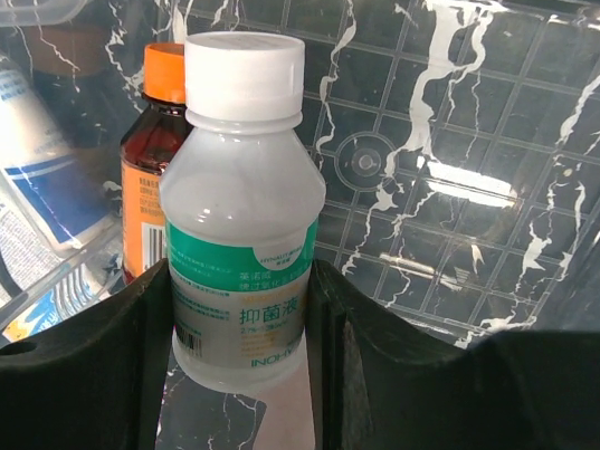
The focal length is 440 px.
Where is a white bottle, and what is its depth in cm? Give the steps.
Location: (241, 190)
Edge pixels: (165, 213), (317, 213)
Apparent span = 317 − 165 = 152 px
Real span ≈ 3.9 cm
Distance from the camera = focal length × real span ÷ apparent span = 440 × 3.9 ÷ 152 = 11.3 cm
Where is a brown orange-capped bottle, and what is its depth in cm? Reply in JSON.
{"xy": [160, 130], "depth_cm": 15.4}
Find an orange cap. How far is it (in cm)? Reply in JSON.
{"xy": [162, 57], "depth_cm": 14.4}
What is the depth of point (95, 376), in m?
0.07
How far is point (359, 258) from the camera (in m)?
0.20
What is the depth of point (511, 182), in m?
0.17
